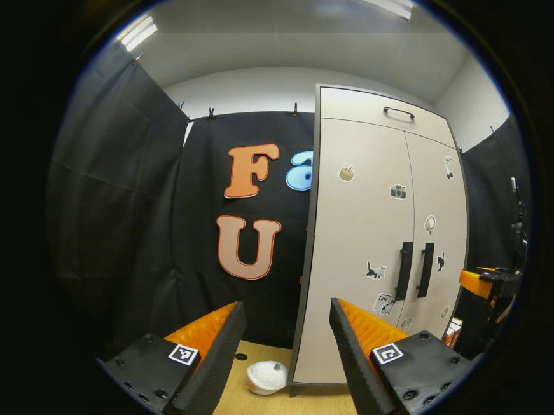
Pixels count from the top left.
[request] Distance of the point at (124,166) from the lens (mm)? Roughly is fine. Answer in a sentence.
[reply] The depth is 711 millimeters.
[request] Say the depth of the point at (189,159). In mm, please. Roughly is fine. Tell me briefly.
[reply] Roughly 1192 millimeters.
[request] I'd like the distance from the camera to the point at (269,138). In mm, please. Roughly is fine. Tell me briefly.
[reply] About 1096 millimeters from the camera.
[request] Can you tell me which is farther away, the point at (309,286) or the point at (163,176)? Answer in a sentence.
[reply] I think the point at (163,176).
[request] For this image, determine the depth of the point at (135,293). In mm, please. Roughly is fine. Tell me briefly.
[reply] Somewhere near 764 millimeters.
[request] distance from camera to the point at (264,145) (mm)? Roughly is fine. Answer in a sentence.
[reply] The depth is 1089 millimeters.
